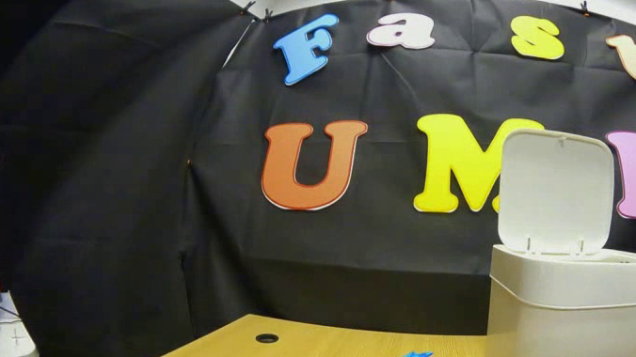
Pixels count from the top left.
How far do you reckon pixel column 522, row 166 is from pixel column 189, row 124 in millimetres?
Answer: ~887 millimeters.
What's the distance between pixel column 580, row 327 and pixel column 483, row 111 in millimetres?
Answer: ~696 millimeters.
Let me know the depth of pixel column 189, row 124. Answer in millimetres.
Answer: ~878 millimeters.
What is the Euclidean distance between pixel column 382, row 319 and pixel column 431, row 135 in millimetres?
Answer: ~540 millimeters.
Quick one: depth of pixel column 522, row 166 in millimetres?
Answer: ~327 millimeters.
